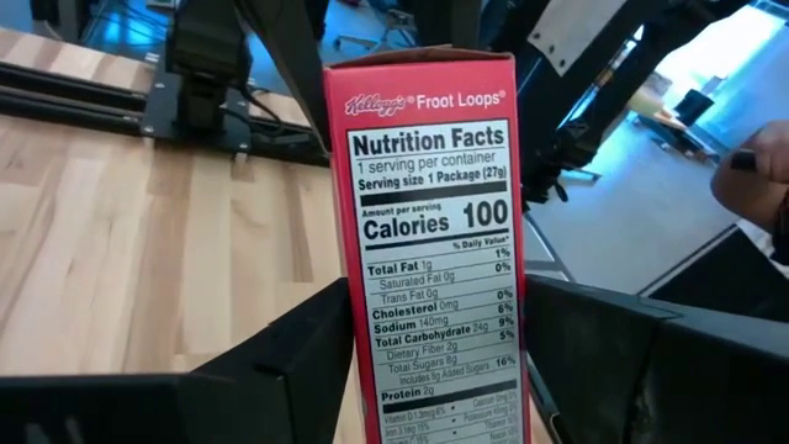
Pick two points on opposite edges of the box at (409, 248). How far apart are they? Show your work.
Physical span ~ 4.4 cm
Edges: (344, 251), (522, 243)
Apparent span = sqrt((522 - 344)**2 + (251 - 243)**2) = 178 px
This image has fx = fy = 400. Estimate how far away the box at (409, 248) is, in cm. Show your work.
Distance = focal length * physical span / apparent span = 400 * 4.4 / 178 = 9.9 cm
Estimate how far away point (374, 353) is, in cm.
9.8
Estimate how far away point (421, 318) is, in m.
0.10
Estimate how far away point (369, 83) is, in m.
0.09
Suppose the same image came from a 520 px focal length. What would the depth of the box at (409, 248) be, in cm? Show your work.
Distance = focal length * physical span / apparent span = 520 * 4.4 / 178 = 12.9 cm
